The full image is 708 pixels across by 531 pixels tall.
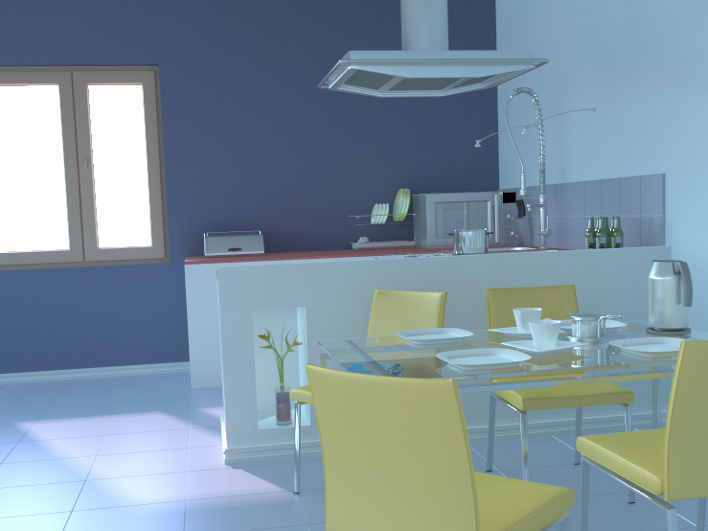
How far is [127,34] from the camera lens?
5395mm

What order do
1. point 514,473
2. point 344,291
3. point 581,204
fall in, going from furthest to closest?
1. point 581,204
2. point 344,291
3. point 514,473

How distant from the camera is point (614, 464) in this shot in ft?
6.82

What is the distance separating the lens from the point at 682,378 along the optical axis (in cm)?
183

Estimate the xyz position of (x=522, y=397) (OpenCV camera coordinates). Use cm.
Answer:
(55, 43, 274)

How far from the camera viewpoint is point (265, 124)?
557 centimetres

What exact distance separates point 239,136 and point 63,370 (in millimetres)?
1877

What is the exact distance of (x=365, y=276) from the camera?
350 centimetres

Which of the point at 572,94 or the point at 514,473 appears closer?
the point at 514,473

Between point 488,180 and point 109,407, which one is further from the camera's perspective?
point 488,180

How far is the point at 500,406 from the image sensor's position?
3.63m

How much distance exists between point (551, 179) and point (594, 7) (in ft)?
3.37

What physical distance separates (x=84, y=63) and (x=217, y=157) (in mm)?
990

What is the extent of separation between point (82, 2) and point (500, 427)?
370cm

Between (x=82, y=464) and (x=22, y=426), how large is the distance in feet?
2.91

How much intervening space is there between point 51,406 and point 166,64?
2.25 meters

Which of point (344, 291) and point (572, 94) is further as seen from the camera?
point (572, 94)

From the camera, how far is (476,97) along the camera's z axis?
229 inches

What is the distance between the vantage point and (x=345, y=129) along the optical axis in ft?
18.6

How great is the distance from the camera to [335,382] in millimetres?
1627

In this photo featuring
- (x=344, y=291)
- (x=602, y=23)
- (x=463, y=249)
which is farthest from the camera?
(x=602, y=23)

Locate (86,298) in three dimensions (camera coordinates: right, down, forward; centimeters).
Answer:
(-171, 21, 544)

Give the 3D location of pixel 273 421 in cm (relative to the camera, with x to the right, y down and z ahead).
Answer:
(-34, 66, 359)
